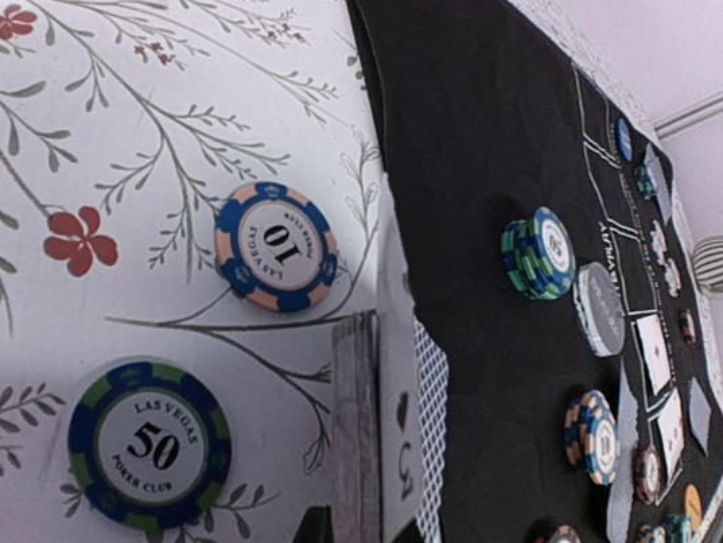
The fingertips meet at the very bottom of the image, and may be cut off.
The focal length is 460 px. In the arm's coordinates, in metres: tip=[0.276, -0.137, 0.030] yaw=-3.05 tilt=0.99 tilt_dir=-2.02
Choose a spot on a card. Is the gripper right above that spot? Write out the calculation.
Card: at (650, 334)
Going straight down, the gripper lands at: (296, 511)
Offset right in the picture: about 0.328 m
Offset up in the picture: about 0.097 m
Picture right, in the arm's axes = (cos(yaw), sin(yaw)) = (cos(-3.05), sin(-3.05)) = (-0.996, -0.091)
Picture up, in the arm's axes = (-sin(yaw), cos(yaw)) = (0.091, -0.996)
Move = offset right * picture right + offset up * picture up = 0.328 * (-0.996, -0.091) + 0.097 * (0.091, -0.996) = (-0.318, -0.126) m
Target = tip + move = (0.276, -0.137) + (-0.318, -0.126) = (-0.042, -0.263) m
Distance to move = sqrt((-0.318)^2 + (-0.126)^2) = 0.342 m
Lined up (within 0.02 m)? 0.342 >= 0.02, so no
